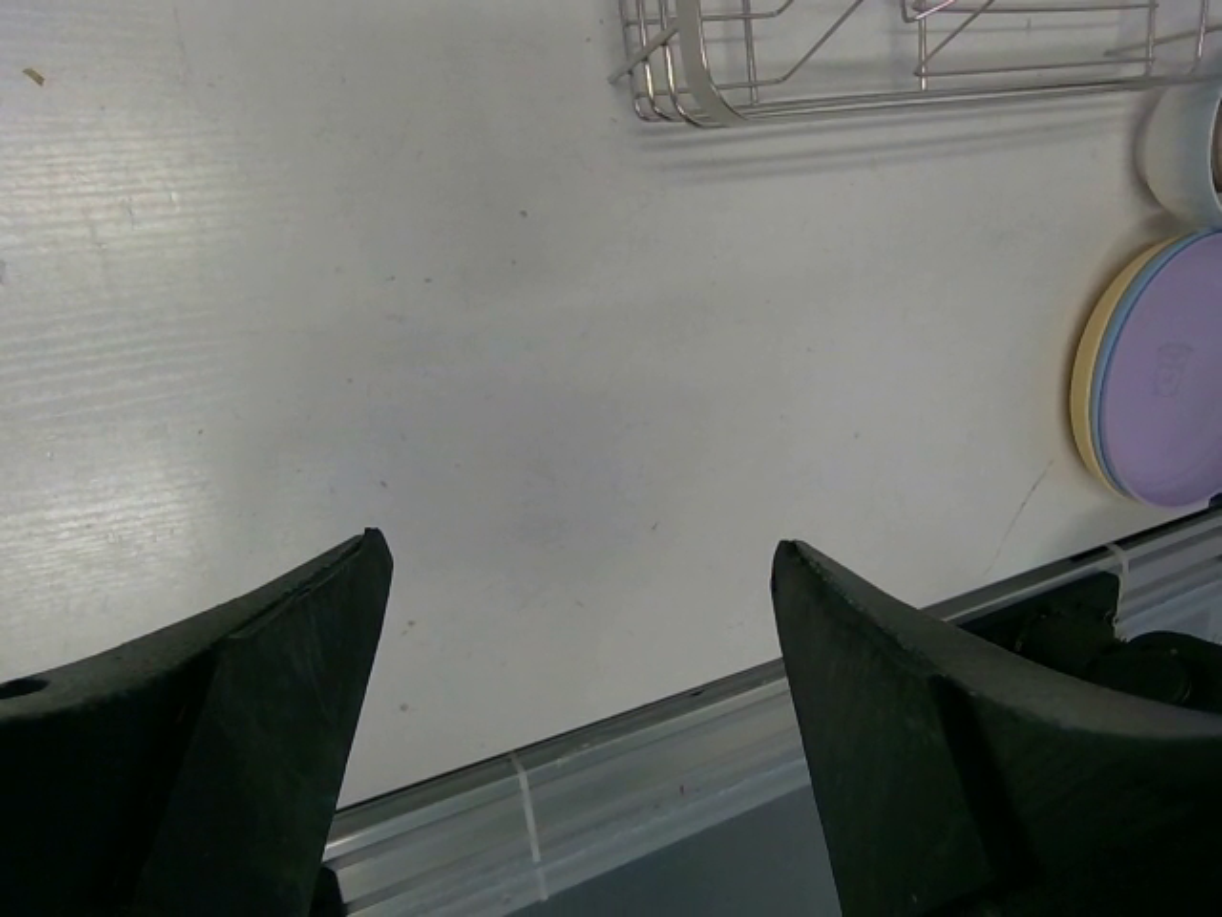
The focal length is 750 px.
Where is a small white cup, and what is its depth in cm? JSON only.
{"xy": [1177, 148], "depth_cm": 46.3}
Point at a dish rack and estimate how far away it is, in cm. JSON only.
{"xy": [728, 71], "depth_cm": 37.4}
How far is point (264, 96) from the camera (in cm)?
29.9
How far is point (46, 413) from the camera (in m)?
0.29
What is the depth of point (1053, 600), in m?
0.57
